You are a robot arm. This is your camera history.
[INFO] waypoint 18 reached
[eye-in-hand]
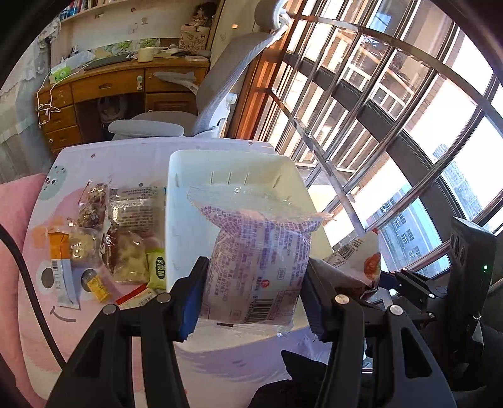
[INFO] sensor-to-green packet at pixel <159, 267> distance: 269 millimetres
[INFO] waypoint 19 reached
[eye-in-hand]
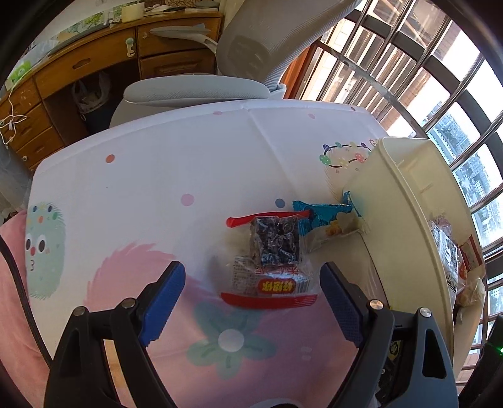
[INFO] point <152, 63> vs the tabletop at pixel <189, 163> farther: point <152, 63>
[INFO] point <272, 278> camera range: 146 millimetres
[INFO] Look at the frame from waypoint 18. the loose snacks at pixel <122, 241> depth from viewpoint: 253 millimetres
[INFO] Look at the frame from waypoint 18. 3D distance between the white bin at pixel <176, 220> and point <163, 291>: 132 millimetres
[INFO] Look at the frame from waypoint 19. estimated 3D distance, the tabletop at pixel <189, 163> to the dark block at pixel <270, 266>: 131 millimetres
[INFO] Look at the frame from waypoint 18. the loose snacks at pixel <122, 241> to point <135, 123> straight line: 374 millimetres
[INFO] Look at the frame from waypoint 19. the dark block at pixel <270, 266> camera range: 150 millimetres
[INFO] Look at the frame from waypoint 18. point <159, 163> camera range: 407 millimetres
